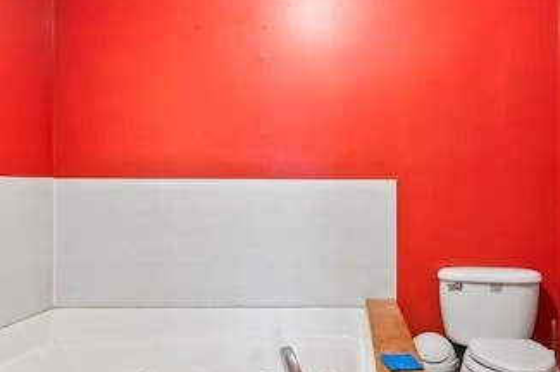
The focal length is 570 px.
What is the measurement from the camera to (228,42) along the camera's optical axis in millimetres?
2810

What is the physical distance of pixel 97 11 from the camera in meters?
2.87

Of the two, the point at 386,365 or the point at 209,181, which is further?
the point at 209,181

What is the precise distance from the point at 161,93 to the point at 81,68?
0.39 meters

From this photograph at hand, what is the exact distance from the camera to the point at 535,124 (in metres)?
2.66

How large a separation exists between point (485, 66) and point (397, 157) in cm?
62

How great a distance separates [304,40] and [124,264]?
1362 mm

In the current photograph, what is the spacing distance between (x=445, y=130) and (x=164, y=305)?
5.19ft

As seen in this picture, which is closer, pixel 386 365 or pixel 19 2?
pixel 386 365

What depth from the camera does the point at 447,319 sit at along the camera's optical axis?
2.58 m

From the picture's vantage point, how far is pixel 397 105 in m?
2.73

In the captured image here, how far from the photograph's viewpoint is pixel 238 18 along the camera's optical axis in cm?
280

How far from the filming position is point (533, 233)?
105 inches

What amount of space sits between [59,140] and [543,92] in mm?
2344

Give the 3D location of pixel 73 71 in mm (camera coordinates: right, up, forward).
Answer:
(-966, 546, 2888)

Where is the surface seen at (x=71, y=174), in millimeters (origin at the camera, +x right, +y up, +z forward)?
(-972, 54, 2887)

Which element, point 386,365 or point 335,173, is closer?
point 386,365

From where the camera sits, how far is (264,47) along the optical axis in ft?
9.15

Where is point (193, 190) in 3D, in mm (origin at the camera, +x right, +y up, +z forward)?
(-394, -20, 2795)

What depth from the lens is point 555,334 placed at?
2.53 meters

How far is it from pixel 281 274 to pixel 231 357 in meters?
0.43
